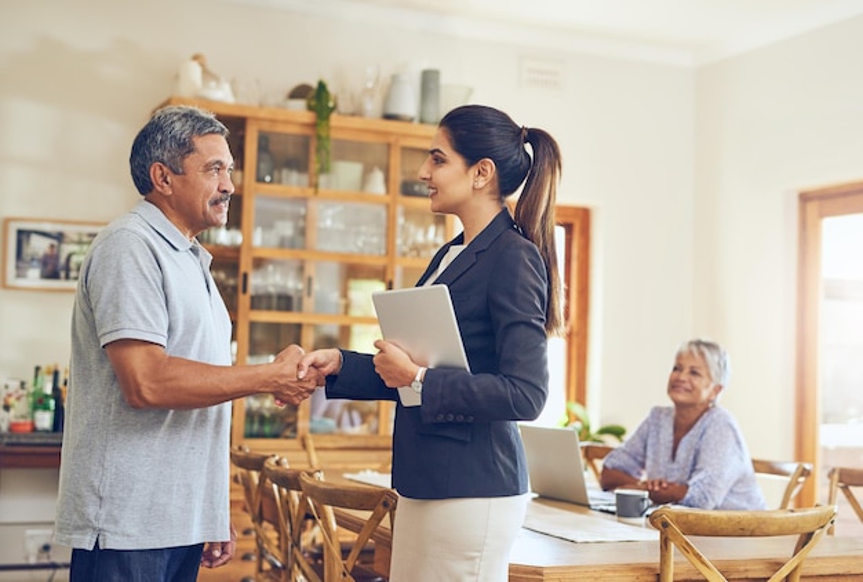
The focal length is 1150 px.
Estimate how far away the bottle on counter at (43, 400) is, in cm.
491.8
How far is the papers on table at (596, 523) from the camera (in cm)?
291.2
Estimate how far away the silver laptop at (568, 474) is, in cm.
342.0
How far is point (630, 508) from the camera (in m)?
3.12
